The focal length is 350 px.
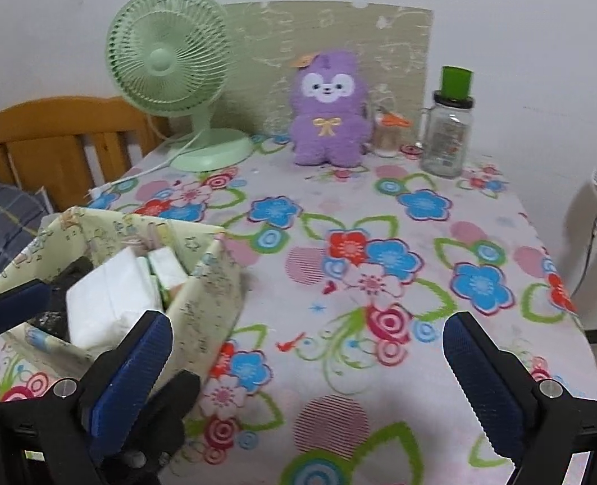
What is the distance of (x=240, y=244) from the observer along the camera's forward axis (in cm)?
42.5

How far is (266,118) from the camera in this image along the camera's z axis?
2.293 ft

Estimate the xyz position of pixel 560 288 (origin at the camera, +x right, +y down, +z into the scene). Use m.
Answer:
(0.325, 0.064, 0.338)

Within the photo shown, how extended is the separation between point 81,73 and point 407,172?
81.0 centimetres

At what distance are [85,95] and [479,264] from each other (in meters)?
0.933

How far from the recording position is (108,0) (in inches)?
21.97

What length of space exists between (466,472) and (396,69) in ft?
2.121

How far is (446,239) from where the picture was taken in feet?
1.387

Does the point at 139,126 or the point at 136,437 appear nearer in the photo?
the point at 136,437

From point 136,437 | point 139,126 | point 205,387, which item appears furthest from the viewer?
point 139,126

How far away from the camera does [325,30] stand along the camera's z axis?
56.7 centimetres

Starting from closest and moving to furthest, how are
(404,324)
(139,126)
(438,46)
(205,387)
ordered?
(205,387), (404,324), (438,46), (139,126)

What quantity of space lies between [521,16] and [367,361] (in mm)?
672

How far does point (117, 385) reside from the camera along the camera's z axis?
0.246 ft

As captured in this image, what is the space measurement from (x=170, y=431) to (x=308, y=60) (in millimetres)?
625

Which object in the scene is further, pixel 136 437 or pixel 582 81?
pixel 582 81

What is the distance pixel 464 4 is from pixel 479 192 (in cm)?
36.4

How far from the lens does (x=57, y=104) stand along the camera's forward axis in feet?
2.300

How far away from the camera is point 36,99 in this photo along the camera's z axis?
73.3 centimetres

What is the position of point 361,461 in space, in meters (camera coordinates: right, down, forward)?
(0.045, 0.165, 0.219)

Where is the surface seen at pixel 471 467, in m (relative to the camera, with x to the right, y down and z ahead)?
(0.131, 0.177, 0.201)

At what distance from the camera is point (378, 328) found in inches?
12.46

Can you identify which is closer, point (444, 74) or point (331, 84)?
point (444, 74)
